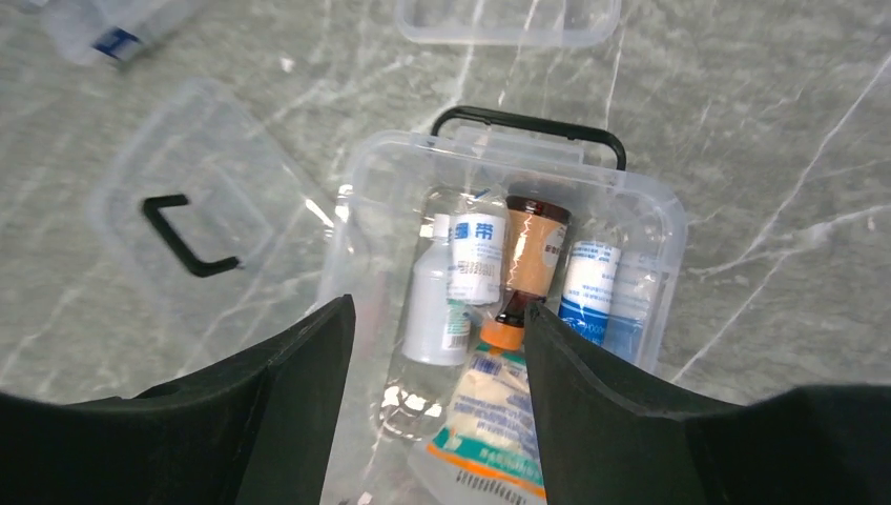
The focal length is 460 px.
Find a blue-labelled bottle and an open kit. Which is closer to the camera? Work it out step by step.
Blue-labelled bottle: pixel (588, 289), depth ≈ 29.0 cm
Open kit: pixel (671, 226), depth ≈ 20.1 cm
Depths: 20.1 < 29.0
Closer to the camera: open kit
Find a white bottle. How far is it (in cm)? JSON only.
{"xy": [436, 316], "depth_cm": 30.0}
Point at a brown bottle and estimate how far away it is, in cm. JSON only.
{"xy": [536, 253], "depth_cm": 28.9}
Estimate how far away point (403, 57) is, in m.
0.355
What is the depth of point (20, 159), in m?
0.428
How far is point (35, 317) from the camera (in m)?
0.422
